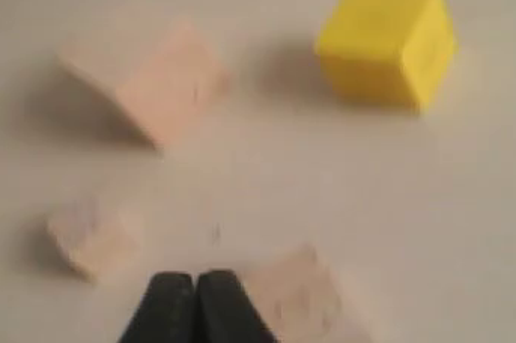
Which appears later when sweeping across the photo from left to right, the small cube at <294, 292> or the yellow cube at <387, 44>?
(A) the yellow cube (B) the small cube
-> A
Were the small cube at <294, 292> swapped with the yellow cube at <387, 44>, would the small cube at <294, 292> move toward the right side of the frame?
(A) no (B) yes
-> B
